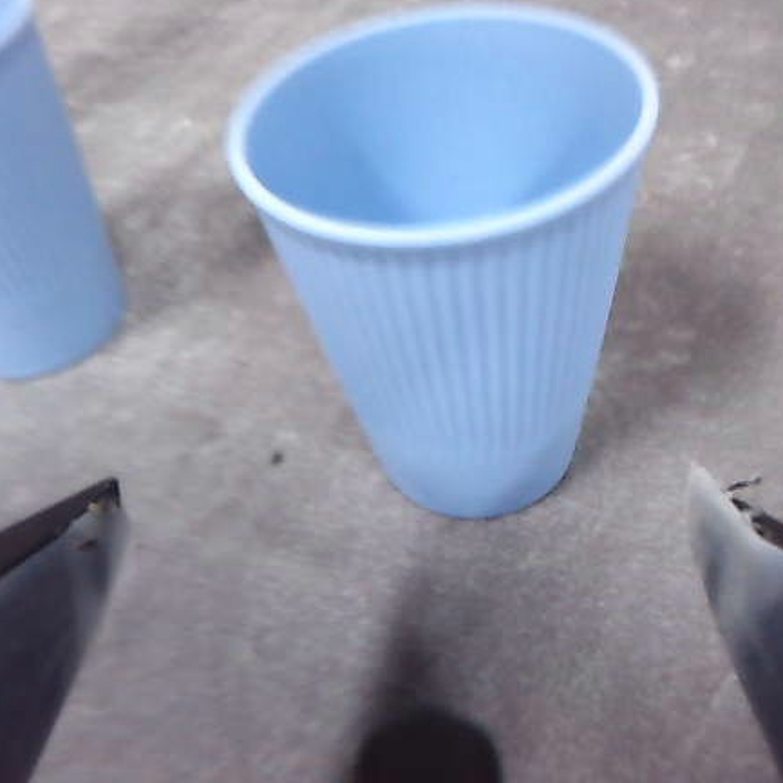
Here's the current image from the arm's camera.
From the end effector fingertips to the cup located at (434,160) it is 4 in.
